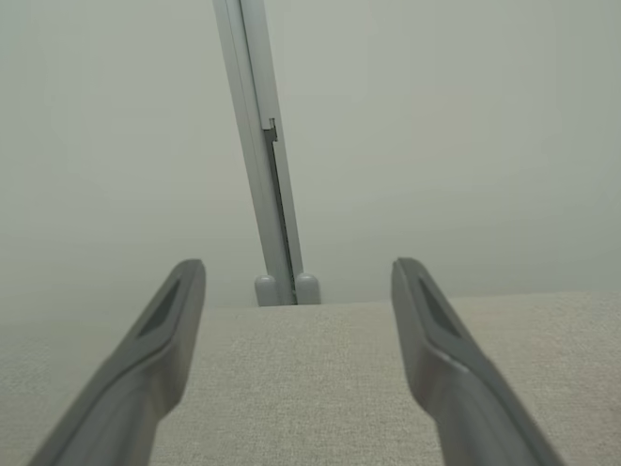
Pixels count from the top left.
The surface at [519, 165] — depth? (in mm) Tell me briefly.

675 millimetres from the camera.

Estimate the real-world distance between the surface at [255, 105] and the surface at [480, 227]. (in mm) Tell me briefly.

391 millimetres or so.

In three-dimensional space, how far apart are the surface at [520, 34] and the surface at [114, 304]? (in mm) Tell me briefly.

801 millimetres or so.

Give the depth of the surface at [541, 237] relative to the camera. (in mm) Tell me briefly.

Roughly 715 millimetres from the viewpoint.

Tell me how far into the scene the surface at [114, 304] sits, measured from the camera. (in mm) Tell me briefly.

I'd estimate 865 millimetres.

